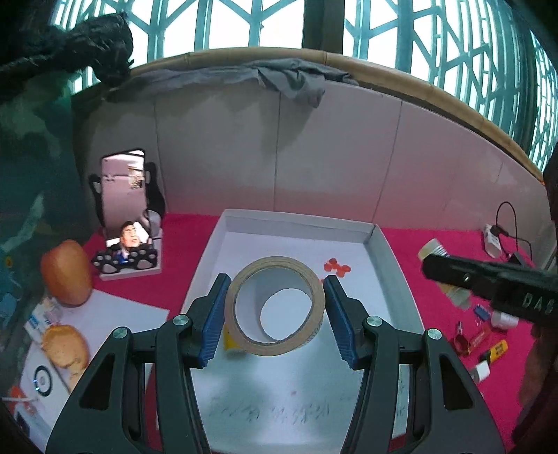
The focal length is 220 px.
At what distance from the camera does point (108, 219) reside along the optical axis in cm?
23.3

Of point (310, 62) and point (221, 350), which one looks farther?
point (310, 62)

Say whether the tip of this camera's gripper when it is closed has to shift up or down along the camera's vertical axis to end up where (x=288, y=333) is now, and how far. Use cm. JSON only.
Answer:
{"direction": "down", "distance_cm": 7.9}

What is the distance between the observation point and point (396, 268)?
26.1 centimetres

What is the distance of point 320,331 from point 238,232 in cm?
19.8

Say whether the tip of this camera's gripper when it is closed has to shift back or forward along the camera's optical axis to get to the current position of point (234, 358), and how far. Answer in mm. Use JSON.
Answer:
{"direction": "forward", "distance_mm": 56}

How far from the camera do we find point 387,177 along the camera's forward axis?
0.34 meters

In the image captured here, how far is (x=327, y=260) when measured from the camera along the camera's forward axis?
1.023 feet

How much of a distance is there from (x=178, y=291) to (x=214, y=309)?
0.19 metres

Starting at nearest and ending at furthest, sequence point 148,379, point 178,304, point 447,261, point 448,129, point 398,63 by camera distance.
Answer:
point 447,261 → point 148,379 → point 178,304 → point 448,129 → point 398,63

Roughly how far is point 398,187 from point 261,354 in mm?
376

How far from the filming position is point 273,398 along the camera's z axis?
15.6 cm

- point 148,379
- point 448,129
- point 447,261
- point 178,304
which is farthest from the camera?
point 448,129

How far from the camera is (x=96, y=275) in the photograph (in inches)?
9.09

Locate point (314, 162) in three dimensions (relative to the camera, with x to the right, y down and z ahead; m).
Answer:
(0.061, -0.105, 0.325)

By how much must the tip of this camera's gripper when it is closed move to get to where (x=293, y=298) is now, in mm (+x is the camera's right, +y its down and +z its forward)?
(21, 50, 124)

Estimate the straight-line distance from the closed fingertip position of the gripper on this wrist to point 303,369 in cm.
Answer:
12.1

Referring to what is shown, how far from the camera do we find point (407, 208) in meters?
0.38

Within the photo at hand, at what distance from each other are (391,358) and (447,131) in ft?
1.40

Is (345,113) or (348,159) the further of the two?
(348,159)

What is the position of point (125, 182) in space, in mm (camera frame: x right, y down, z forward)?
(-207, -64, 238)

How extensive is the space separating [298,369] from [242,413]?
7.3cm

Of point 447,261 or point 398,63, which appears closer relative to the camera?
point 447,261

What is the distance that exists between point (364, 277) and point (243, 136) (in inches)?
10.75

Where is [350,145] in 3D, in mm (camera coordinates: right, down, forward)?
(117, -132, 308)

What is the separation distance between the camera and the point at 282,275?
0.12 metres

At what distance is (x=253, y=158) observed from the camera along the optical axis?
31.9 centimetres
